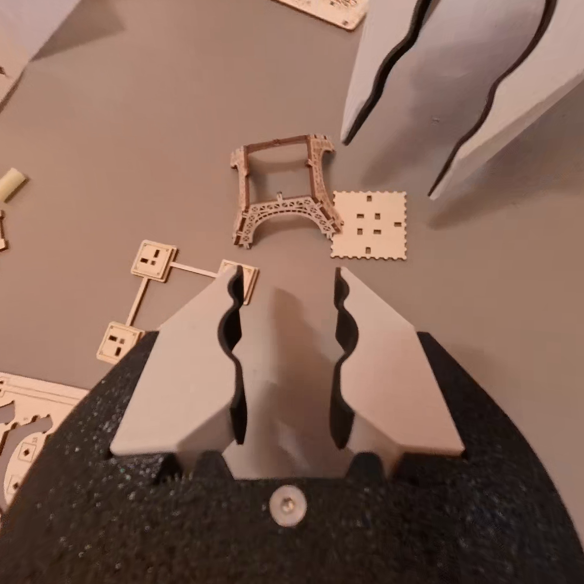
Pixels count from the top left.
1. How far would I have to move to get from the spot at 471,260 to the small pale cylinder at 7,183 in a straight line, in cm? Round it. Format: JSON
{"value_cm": 33}
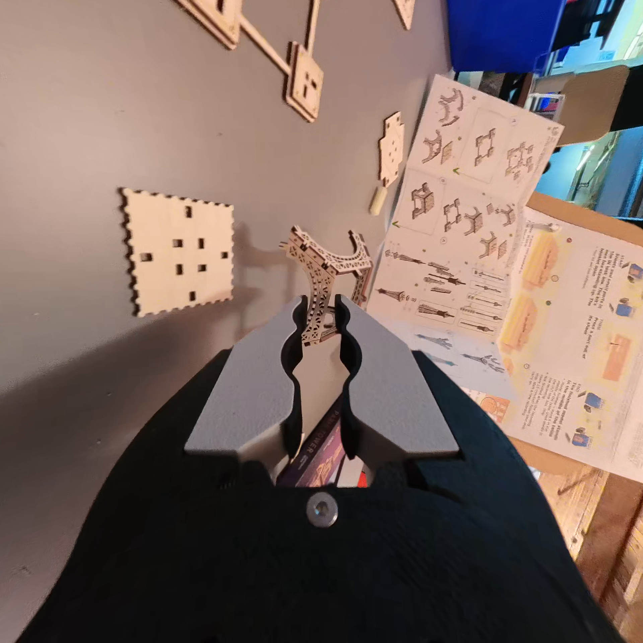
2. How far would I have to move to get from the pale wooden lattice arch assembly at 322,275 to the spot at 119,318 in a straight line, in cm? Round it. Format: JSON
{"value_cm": 9}
